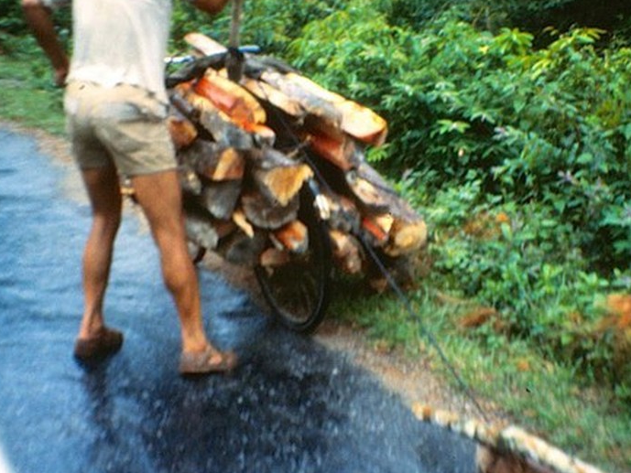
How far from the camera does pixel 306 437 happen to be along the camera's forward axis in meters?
3.48

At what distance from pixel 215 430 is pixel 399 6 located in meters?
7.61

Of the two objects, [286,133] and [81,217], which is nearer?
[286,133]

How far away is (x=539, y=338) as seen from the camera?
4216 mm

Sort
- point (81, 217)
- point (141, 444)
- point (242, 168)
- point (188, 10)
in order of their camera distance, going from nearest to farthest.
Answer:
1. point (141, 444)
2. point (242, 168)
3. point (81, 217)
4. point (188, 10)

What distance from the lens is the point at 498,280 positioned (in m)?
4.71

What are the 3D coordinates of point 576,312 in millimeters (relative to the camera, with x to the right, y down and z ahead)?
(1492, 434, 4138)

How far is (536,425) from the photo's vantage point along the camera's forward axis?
348 centimetres

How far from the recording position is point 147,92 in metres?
3.55

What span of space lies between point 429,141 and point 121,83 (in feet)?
11.5

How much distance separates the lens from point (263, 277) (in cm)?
461

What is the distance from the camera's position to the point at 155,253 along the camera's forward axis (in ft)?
18.2

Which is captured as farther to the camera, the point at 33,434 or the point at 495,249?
the point at 495,249

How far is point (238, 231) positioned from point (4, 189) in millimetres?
3227

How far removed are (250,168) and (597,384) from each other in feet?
7.29

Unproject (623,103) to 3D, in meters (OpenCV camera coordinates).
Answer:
(2.40, -1.04, 5.71)

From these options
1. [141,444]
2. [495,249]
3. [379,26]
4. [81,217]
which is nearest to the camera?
[141,444]

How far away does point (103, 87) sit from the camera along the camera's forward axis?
350 cm

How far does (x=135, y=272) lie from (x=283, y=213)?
5.14ft

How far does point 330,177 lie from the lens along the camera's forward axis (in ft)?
14.9

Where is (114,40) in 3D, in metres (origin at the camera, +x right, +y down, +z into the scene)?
(-0.92, -0.90, 3.46)

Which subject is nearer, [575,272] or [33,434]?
[33,434]

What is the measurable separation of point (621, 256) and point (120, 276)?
11.1 ft
